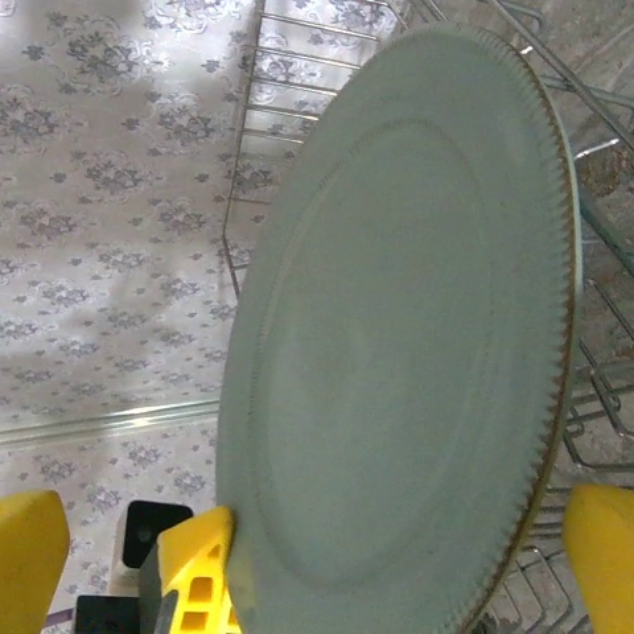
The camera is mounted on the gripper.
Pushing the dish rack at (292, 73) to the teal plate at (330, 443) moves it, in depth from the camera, closer
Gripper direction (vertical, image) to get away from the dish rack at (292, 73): down.
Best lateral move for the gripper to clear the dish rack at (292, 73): right.
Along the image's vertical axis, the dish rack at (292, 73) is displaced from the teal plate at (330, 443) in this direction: up.
